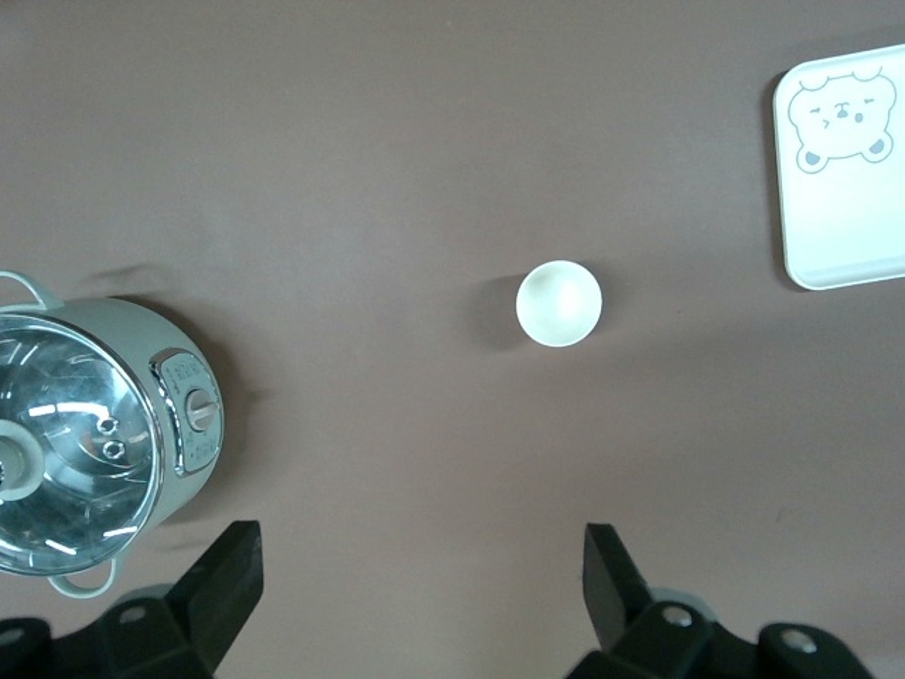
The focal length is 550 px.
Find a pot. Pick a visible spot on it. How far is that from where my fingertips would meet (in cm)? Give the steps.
Where the fingertips would meet: at (422, 553), depth ≈ 16.4 cm
Pot: at (111, 403), depth ≈ 50.6 cm
Forward = object depth - fingertip depth = 50.6 - 16.4 = 34.2 cm
Right of the fingertips ≈ -31.2 cm
Down from the fingertips ≈ -0.8 cm
Distance = √(forward² + right² + down²) = √(34.2² + (-31.2)² + (-0.8)²) = 46.3 cm
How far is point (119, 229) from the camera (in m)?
0.580
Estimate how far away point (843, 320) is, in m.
0.568
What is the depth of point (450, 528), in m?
0.618
